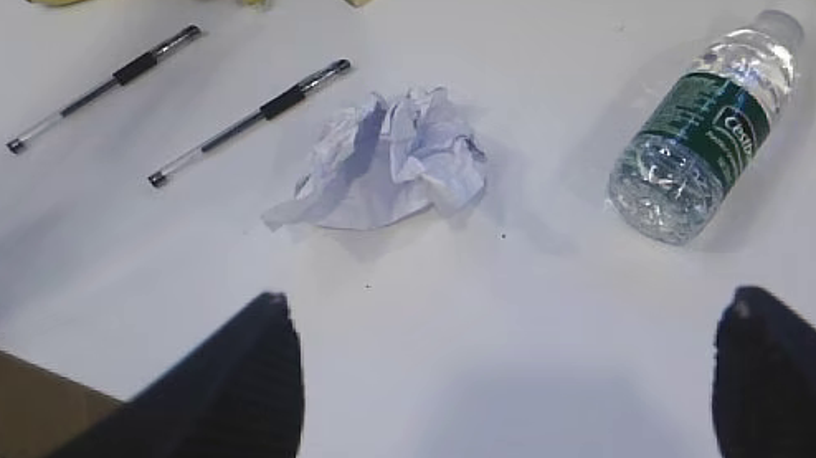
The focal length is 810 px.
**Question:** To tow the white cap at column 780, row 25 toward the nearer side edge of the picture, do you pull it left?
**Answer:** No

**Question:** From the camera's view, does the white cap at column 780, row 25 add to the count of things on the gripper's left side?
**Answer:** No

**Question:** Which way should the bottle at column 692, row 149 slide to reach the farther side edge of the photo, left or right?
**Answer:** Left

